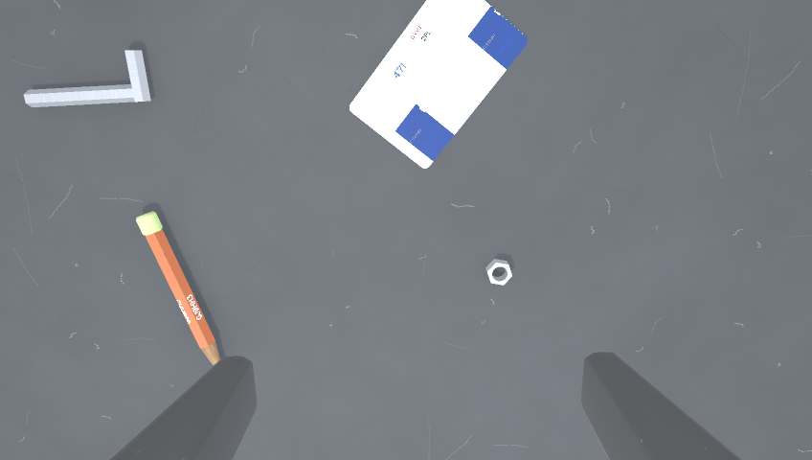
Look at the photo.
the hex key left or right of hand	left
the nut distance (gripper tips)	19.5 centimetres
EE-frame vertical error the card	up 6.6 centimetres
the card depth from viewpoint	27.3 centimetres
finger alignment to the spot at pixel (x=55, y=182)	left 20.1 centimetres, up 0.9 centimetres
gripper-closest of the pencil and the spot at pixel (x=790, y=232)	the pencil
